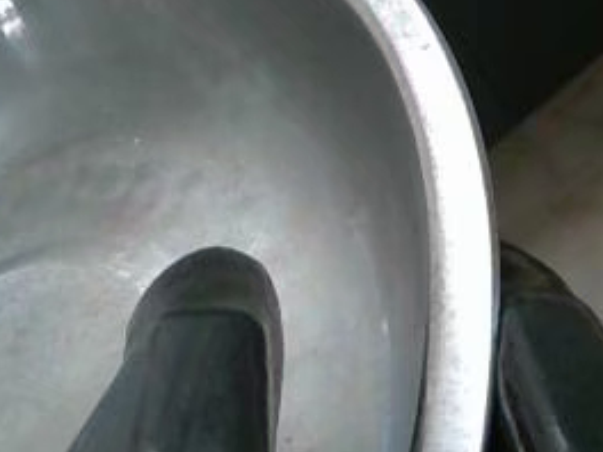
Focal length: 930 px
**Question:** What's the camera depth reading for the spot at (69, 384)?
[a] 153 millimeters
[b] 80 millimeters
**Answer:** a

**Question:** What's the camera depth reading for the spot at (3, 416)?
[a] 157 millimeters
[b] 37 millimeters
[c] 18 millimeters
[d] 76 millimeters
**Answer:** a

**Question:** What's the camera depth reading for the spot at (94, 218)?
[a] 174 millimeters
[b] 100 millimeters
**Answer:** a

**Question:** What's the camera depth reading for the spot at (110, 119)?
[a] 92 millimeters
[b] 175 millimeters
[c] 333 millimeters
[d] 49 millimeters
**Answer:** b

